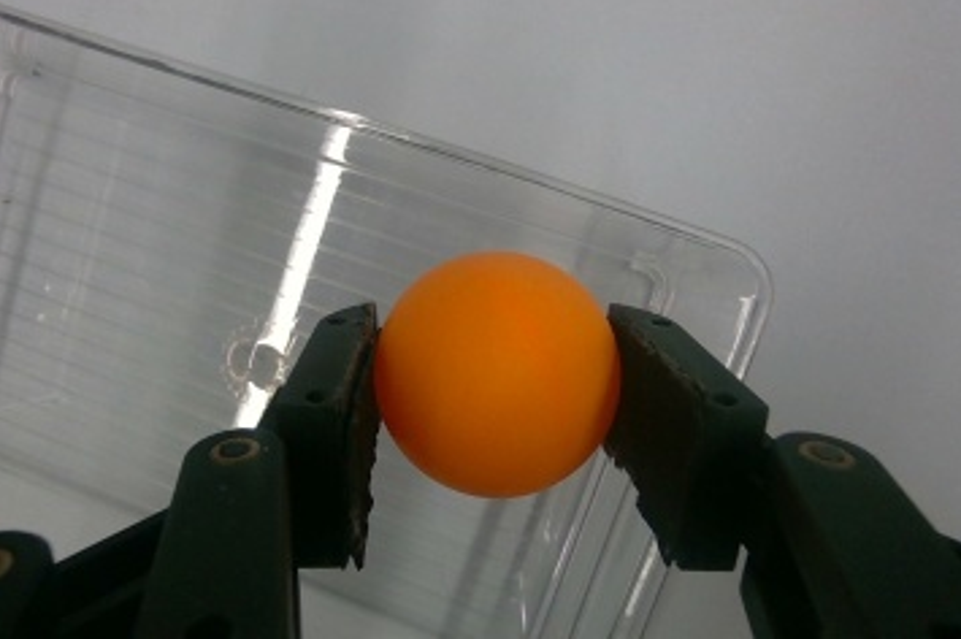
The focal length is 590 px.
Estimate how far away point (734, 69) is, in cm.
18.9
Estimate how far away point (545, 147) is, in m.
0.200
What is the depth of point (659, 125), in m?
0.194
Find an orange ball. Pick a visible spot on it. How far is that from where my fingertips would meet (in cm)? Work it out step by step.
Where the fingertips would meet: pixel (491, 353), depth: about 11.4 cm
Orange ball: pixel (494, 361), depth: about 7.5 cm
Ahead = object depth - fingertip depth = 7.5 - 11.4 = -3.9 cm
Right of the fingertips: about -0.3 cm
Down from the fingertips: about -0.1 cm
Straight-line distance = sqrt(ahead^2 + right^2 + down^2) = sqrt((-3.9)^2 + (-0.3)^2 + (-0.1)^2) = 3.9 cm
